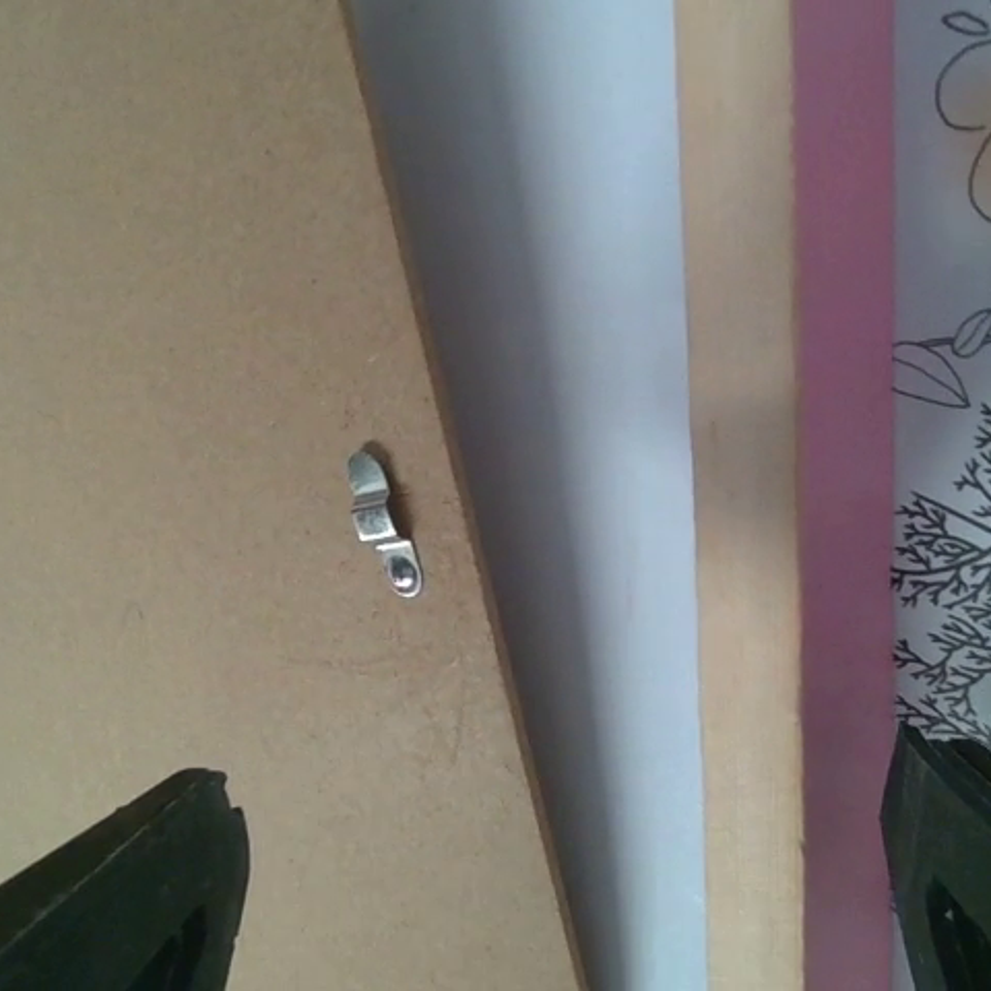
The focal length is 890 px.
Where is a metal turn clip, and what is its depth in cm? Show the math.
Location: (374, 521)
Opposite edges: (353, 454), (407, 597)
Size in pixels = sqrt((407 - 353)^2 + (597 - 454)^2) = 153 px
Real size ≈ 2.4 cm
Distance from the camera = focal length * real size / size in pixels = 890 * 2.4 / 153 = 14.0 cm
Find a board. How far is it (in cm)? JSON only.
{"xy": [46, 335], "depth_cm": 18.7}
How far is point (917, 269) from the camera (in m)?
0.101
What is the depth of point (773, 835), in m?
0.096
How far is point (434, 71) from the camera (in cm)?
15.4
